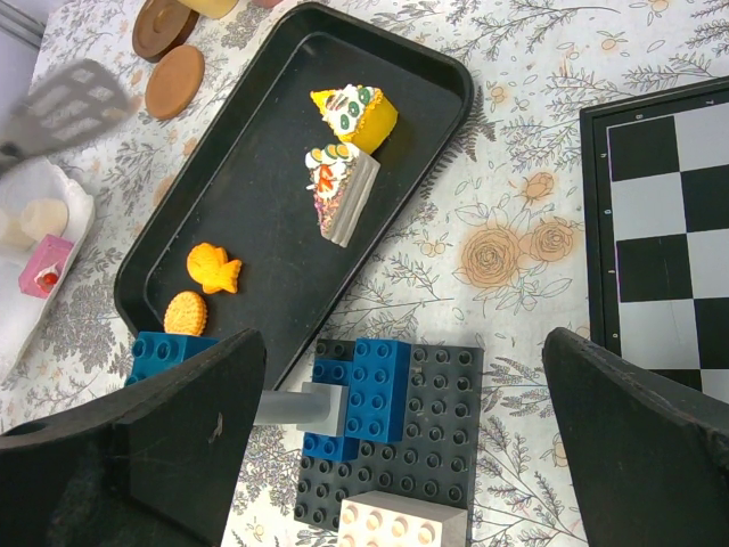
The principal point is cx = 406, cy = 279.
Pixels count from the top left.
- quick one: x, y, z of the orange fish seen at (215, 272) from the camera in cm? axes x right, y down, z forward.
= -16.6, -0.5, 42.6
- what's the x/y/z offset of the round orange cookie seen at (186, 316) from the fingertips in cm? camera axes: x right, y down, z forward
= -19.5, 1.5, 28.6
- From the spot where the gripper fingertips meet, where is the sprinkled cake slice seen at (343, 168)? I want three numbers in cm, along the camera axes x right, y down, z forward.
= -4.6, -10.0, 21.4
